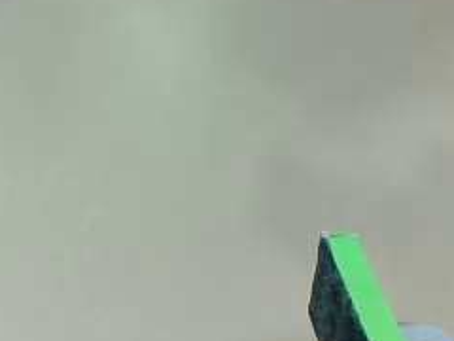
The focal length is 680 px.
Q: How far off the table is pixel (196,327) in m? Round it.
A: 0.00
